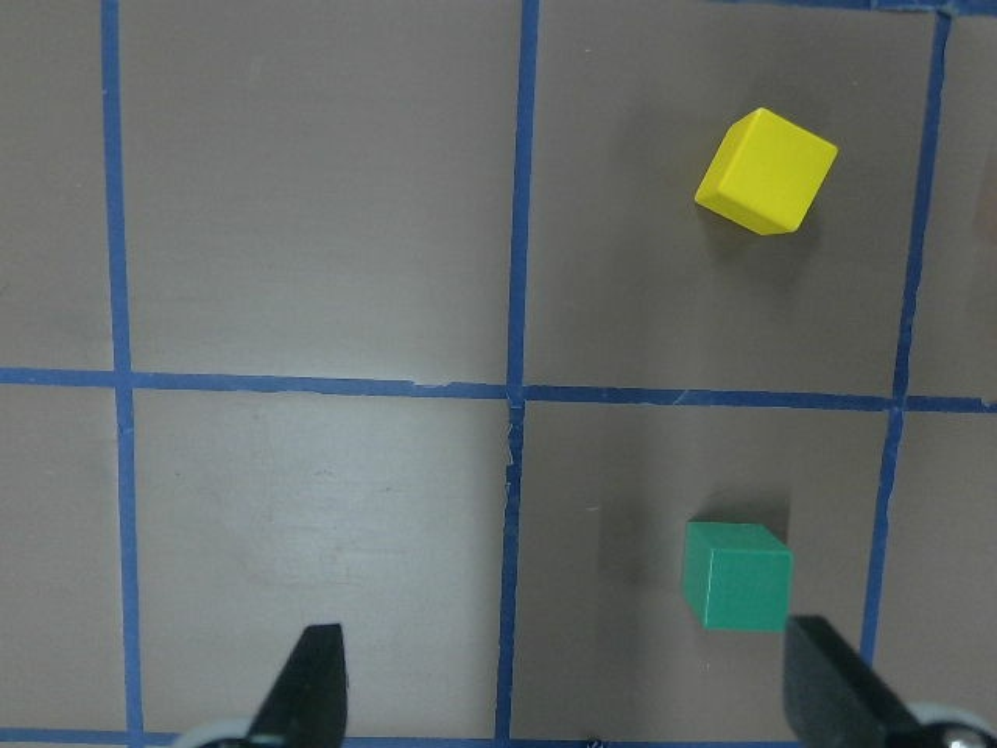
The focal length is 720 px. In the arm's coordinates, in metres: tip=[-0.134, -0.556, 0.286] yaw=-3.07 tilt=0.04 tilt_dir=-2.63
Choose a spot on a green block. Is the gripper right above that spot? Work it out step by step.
Green block: at (739, 568)
Spot straight below the gripper: (508, 424)
Gap right in the image ≈ 0.130 m
Gap up in the image ≈ -0.080 m
Image right, in the arm's axes = (cos(yaw), sin(yaw)) = (cos(-3.07), sin(-3.07)) = (-0.997, -0.072)
Image up, in the arm's axes = (-sin(yaw), cos(yaw)) = (0.072, -0.997)
Move = gap right × image right + gap up × image up = 0.130 × (-0.997, -0.072) + (-0.080) × (0.072, -0.997) = (-0.135, 0.070) m
Target = tip + move = (-0.134, -0.556) + (-0.135, 0.070) = (-0.269, -0.486) m
Length of the move = √((-0.135)² + 0.070²) = 0.152 m
Lined up (within 0.02 m)? 0.152 ≥ 0.02, so no
